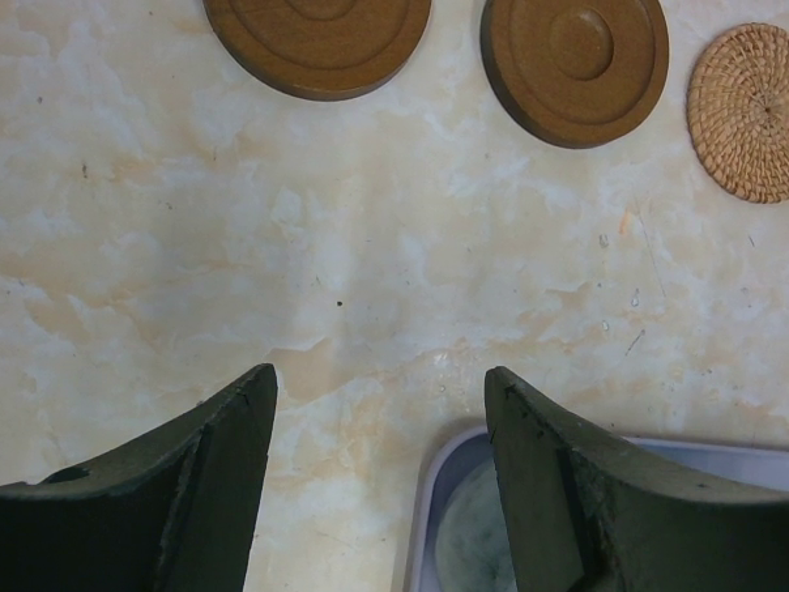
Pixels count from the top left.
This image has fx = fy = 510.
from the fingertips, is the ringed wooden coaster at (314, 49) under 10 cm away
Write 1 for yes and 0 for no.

0

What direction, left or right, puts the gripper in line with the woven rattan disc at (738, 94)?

Right

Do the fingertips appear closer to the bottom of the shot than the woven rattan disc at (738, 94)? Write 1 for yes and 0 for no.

1

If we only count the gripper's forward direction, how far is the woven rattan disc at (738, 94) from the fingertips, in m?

0.214 m

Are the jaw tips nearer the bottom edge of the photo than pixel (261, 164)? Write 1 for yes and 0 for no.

1

